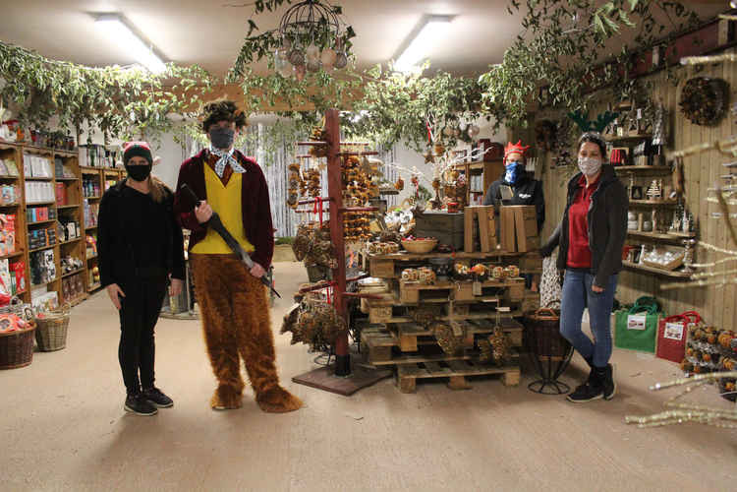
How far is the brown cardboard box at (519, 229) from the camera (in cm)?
392.4
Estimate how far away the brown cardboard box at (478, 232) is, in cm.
391.6
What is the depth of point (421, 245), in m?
3.879
